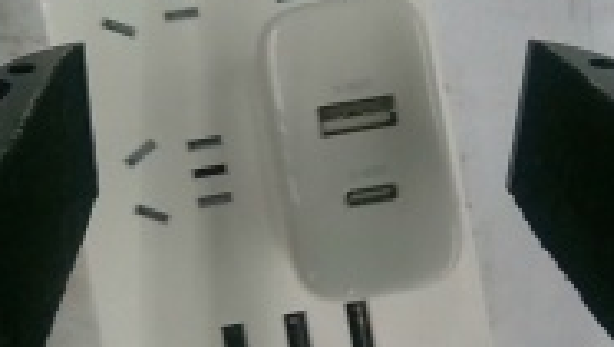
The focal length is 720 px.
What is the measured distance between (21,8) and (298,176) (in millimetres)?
110

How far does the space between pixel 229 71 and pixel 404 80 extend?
56mm

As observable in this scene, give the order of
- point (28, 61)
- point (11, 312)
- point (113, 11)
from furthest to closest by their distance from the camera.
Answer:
1. point (113, 11)
2. point (28, 61)
3. point (11, 312)

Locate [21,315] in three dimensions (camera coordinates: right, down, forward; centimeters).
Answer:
(-3.4, 1.7, 8.3)

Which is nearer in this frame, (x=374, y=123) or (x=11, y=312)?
(x=11, y=312)

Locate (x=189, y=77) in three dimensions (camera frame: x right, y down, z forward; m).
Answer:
(-0.026, -0.021, 0.158)

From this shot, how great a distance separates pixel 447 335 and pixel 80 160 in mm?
94

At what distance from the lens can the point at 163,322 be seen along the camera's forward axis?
0.16 m

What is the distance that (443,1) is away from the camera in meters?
0.19

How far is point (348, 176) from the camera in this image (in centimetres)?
11.3

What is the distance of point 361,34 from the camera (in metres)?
0.11

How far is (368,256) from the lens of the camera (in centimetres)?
11.4

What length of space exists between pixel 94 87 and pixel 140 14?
0.02 metres

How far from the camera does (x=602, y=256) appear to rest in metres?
0.10

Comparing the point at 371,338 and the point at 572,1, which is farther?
the point at 572,1

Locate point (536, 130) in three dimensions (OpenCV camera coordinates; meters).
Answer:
(0.034, -0.007, 0.111)

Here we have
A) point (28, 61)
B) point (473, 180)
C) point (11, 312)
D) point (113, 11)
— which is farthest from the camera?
point (473, 180)

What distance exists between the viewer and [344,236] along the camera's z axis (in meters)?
0.11

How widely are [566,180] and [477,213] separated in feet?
0.31

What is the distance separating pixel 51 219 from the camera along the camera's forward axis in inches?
3.64

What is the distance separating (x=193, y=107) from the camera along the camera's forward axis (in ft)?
0.52

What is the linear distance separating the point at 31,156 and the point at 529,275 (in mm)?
148

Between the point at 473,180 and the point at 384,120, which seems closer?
the point at 384,120
